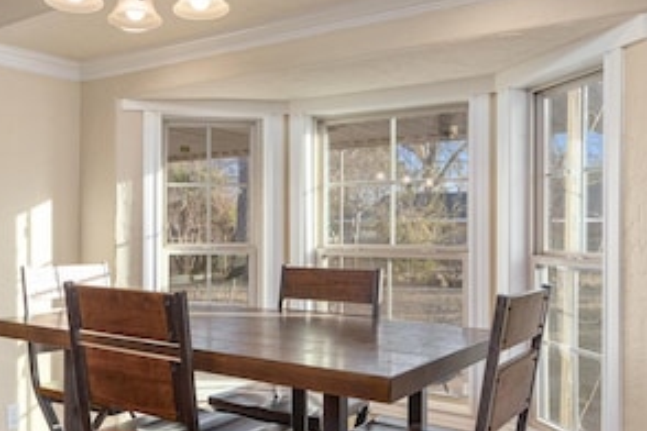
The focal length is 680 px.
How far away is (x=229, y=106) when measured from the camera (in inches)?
148

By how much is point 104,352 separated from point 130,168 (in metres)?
2.02

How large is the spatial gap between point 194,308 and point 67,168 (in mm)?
1082

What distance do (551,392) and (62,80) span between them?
2.92 metres

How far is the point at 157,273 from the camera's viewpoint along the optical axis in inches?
146

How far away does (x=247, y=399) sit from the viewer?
104 inches

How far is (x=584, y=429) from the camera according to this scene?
2.90 meters

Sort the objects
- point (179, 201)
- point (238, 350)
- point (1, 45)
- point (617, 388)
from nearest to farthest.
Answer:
point (238, 350) → point (617, 388) → point (1, 45) → point (179, 201)

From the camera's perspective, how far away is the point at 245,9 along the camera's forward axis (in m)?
2.98

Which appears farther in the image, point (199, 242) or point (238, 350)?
point (199, 242)

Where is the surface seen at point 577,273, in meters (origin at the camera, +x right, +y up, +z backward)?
(1.00, -0.24, -2.95)

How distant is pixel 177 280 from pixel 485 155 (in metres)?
1.78

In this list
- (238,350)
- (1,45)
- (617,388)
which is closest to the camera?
(238,350)

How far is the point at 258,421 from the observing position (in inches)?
90.7

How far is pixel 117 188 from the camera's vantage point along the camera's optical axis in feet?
11.9

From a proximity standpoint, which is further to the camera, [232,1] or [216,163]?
[216,163]

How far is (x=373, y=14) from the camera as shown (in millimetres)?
2943

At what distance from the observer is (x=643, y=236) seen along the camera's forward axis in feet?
8.03

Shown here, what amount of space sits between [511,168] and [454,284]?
0.66 m

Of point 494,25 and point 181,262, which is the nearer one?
point 494,25

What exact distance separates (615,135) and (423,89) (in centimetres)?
113

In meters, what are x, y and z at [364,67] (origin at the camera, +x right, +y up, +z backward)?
(0.16, 0.67, -3.16)

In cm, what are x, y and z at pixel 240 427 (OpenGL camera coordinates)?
(-27, -69, -215)
